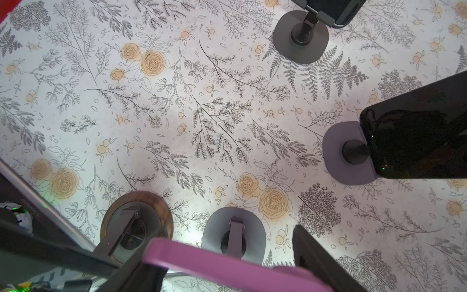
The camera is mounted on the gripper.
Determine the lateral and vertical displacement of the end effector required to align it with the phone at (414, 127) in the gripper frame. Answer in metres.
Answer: Right by 0.162 metres, then up by 0.035 metres.
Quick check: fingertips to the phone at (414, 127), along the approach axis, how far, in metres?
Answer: 0.074 metres.
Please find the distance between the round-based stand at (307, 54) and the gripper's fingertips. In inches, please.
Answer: 10.4 inches.
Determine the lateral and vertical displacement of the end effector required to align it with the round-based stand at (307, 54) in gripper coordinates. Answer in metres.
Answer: Right by 0.116 metres, then up by 0.090 metres.
